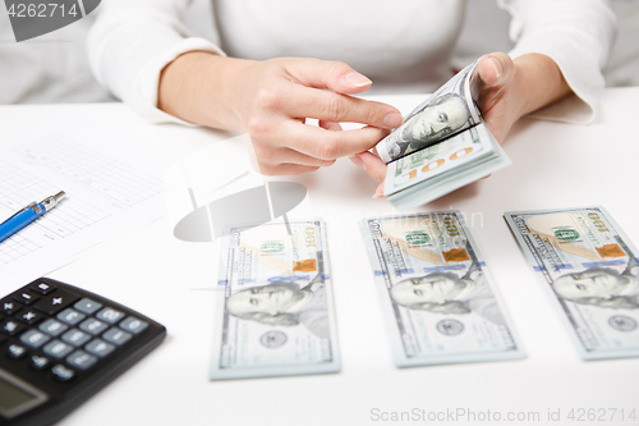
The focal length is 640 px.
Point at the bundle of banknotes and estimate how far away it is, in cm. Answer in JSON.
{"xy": [275, 303], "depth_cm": 37.0}
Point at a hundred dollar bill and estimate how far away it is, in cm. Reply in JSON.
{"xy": [437, 292], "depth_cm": 37.3}
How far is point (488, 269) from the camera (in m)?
0.391
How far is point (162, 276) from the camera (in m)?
0.399
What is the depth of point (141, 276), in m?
0.400
